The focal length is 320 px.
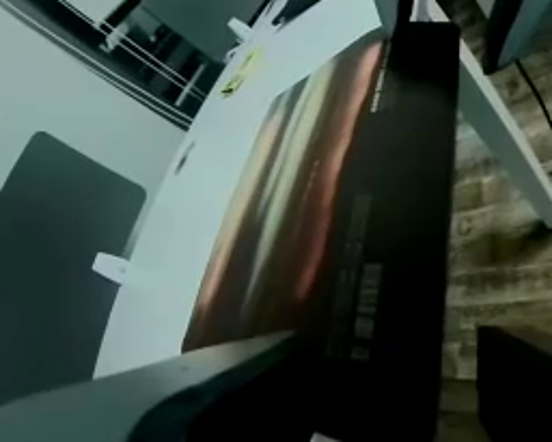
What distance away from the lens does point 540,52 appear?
81.6 cm

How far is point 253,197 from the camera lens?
186 millimetres

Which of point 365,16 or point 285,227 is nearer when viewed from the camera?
point 285,227

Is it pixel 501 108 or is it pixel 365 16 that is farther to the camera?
pixel 501 108

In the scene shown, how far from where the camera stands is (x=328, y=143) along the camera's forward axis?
14.7 cm

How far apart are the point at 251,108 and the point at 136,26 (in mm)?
846

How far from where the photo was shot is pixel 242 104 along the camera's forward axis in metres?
0.446

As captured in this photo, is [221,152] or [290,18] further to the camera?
[290,18]

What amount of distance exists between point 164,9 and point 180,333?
0.746m

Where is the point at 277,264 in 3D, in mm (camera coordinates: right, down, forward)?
(0, 19, 146)

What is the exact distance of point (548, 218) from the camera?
63.7cm

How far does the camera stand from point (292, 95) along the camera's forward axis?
0.881 ft

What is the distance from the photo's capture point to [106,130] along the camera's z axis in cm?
82.6

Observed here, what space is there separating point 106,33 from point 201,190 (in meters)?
0.818

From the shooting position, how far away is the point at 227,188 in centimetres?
33.2

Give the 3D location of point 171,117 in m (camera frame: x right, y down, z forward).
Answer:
(-0.305, -0.280, 0.927)

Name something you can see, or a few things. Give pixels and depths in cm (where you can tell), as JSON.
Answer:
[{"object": "white desk leg", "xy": [509, 132], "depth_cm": 41.6}, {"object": "desk mat", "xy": [348, 195]}]

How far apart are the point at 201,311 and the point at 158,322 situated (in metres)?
0.201
